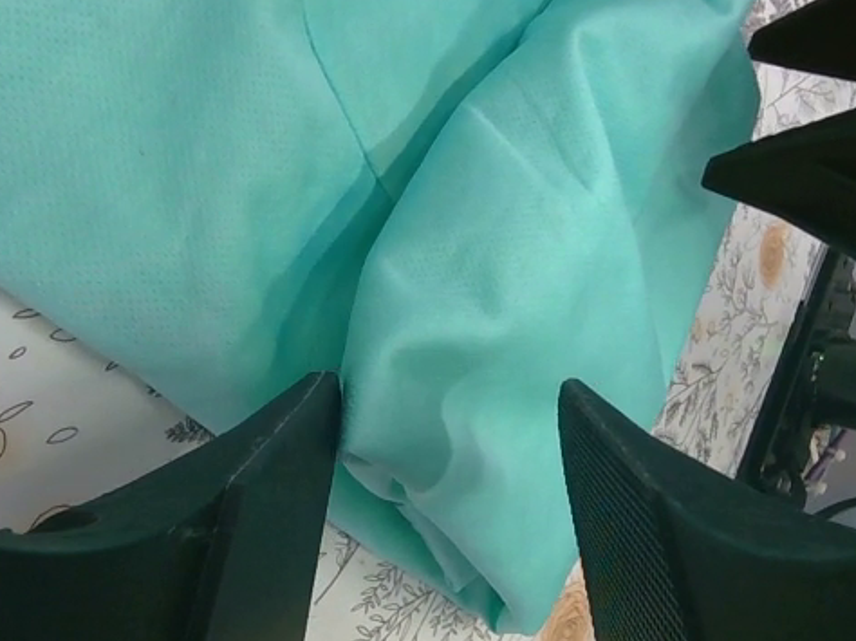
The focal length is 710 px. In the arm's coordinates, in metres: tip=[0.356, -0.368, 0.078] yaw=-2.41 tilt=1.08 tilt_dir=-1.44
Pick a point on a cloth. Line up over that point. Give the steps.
Cloth: pixel (201, 145)
Where the gripper would land: (400, 382)
Offset right in the image: about -0.032 m
Offset up in the image: about 0.051 m
Image right, in the arm's axes = (cos(yaw), sin(yaw)) = (cos(-2.41), sin(-2.41)) = (-0.744, -0.668)
Image up, in the arm's axes = (-sin(yaw), cos(yaw)) = (0.668, -0.744)
Move = offset right * image right + offset up * image up = -0.032 * (-0.744, -0.668) + 0.051 * (0.668, -0.744) = (0.058, -0.017) m
Target = tip + move = (0.356, -0.368) + (0.058, -0.017) = (0.414, -0.385) m
Length of the move = sqrt(0.058^2 + (-0.017)^2) = 0.060 m
Lined up before moving (within 0.02 m)? 0.060 >= 0.02, so no
